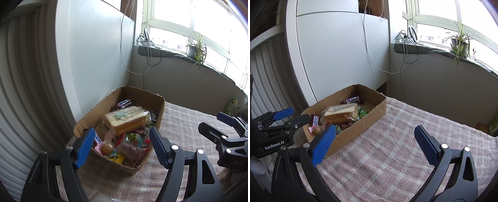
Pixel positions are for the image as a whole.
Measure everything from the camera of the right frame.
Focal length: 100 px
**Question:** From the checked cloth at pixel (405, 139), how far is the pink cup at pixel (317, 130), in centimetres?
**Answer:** Around 25.4 cm.

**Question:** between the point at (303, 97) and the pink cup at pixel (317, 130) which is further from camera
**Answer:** The point at (303, 97).

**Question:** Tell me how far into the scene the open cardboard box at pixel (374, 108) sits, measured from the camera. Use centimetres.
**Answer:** Around 25.6 cm.

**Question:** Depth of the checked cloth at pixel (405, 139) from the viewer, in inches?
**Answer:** Around 9.4 in.

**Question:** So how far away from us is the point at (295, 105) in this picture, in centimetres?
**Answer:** Around 35.3 cm.

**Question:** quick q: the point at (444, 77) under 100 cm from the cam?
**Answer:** Yep.

